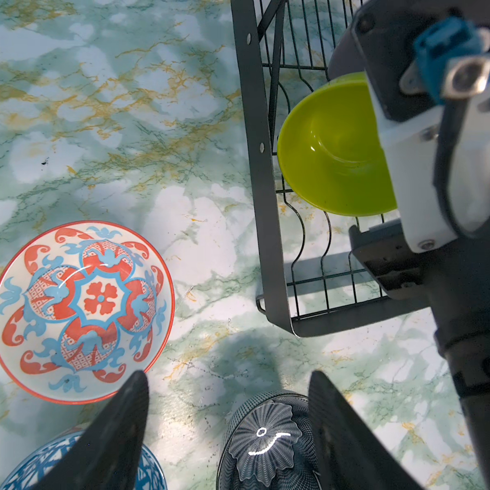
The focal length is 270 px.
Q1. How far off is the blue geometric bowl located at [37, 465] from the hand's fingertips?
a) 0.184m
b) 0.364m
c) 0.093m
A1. a

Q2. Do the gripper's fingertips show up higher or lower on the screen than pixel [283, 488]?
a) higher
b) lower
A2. a

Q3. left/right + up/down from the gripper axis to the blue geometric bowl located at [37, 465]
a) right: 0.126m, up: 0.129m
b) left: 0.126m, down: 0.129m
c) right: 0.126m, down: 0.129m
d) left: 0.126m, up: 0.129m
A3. b

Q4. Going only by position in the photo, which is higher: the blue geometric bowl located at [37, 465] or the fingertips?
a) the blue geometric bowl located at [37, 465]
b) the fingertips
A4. b

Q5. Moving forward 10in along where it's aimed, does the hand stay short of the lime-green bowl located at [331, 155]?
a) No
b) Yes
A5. a

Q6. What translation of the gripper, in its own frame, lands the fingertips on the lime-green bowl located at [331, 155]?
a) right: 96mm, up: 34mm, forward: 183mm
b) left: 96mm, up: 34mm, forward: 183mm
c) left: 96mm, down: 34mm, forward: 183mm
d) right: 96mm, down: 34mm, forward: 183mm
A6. a

